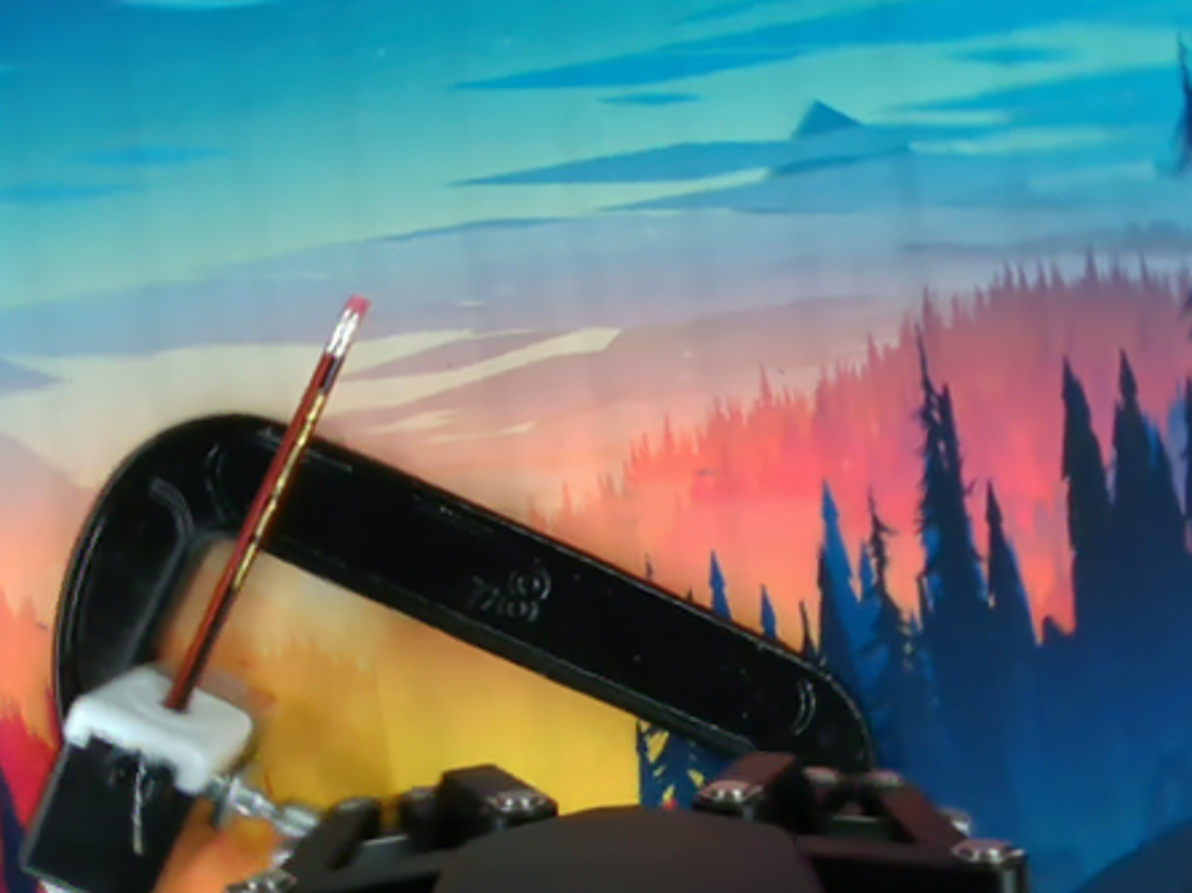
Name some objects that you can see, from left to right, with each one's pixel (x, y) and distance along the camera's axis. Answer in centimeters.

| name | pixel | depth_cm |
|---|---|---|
| red pencil | [263, 509] | 38.5 |
| black plastic part | [367, 528] | 43.2 |

